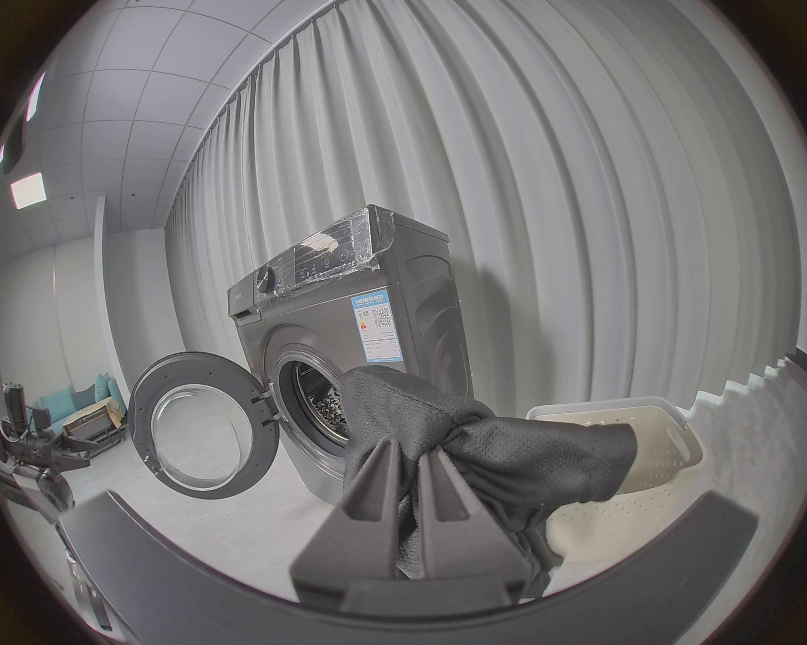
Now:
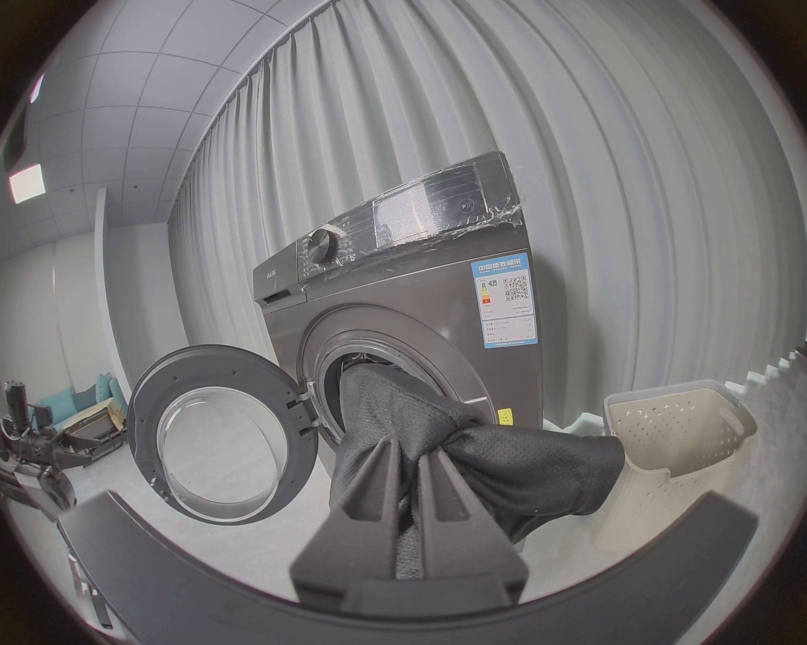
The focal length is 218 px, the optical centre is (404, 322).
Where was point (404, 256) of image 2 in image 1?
[312, 291]
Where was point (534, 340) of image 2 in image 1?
[399, 358]
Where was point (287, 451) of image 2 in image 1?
[252, 439]
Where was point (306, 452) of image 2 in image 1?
[268, 440]
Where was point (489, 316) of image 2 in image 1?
[366, 338]
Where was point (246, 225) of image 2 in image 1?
[234, 238]
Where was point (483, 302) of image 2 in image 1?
[361, 328]
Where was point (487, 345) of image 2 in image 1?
[368, 360]
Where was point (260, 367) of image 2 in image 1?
[230, 369]
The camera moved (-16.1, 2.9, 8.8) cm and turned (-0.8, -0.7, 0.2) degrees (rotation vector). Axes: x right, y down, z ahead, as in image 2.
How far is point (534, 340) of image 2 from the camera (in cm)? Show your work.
Match in image 1: (399, 358)
Lens distortion: too large to triangulate
Depth: about 24.2 cm
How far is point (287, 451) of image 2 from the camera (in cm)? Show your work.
Match in image 1: (252, 439)
Lens distortion: too large to triangulate
Depth: about 43.9 cm
